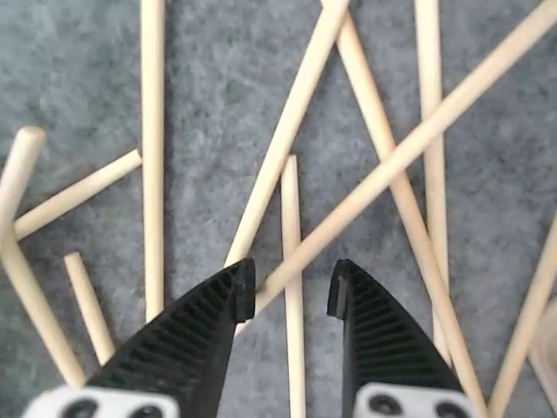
<question>What's the depth of point column 104, row 88 in this frame?</question>
<answer>12.2 cm</answer>
<question>How far does the camera sit from point column 57, row 213?</question>
<answer>13.4 cm</answer>
<question>Okay, how far behind point column 290, row 171 does point column 86, row 341 sit?</question>
<answer>2.7 cm</answer>
<question>What's the straight distance from point column 86, row 341 over to point column 325, row 366?</question>
<answer>9.3 cm</answer>
